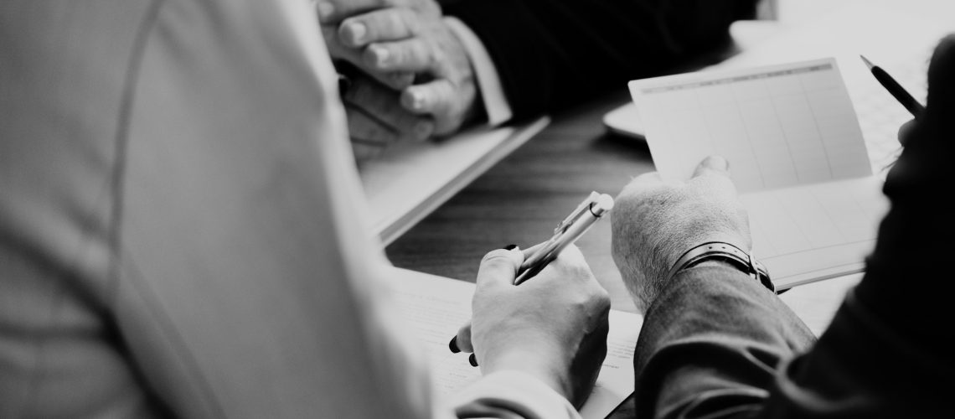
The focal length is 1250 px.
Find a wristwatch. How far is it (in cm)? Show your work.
Location: (725, 256)
Edge pixels: (681, 256), (768, 270)
Span in the image = √((768 - 681)² + (270 - 256)²) = 88 px
Real span ≈ 5.2 cm
Distance from the camera = focal length × real span / span in the image = 1250 × 5.2 / 88 = 73.9 cm
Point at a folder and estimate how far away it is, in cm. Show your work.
Location: (432, 173)
Edge pixels: (369, 206), (547, 116)
Span in the image = √((547 - 369)² + (206 - 116)²) = 199 px
Real span ≈ 16.2 cm
Distance from the camera = focal length × real span / span in the image = 1250 × 16.2 / 199 = 101.8 cm
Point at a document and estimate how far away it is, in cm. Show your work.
Location: (775, 158)
Edge pixels: (677, 75), (872, 245)
Span in the image = √((872 - 677)² + (245 - 75)²) = 259 px
Real span ≈ 18.9 cm
Distance from the camera = focal length × real span / span in the image = 1250 × 18.9 / 259 = 91.2 cm
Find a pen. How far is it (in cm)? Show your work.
Location: (557, 244)
Edge pixels: (454, 352), (605, 193)
Span in the image = √((605 - 454)² + (352 - 193)²) = 219 px
Real span ≈ 13.5 cm
Distance from the camera = focal length × real span / span in the image = 1250 × 13.5 / 219 = 77.1 cm
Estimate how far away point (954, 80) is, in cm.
52.3
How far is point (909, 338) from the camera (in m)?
0.521
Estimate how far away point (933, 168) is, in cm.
52.2
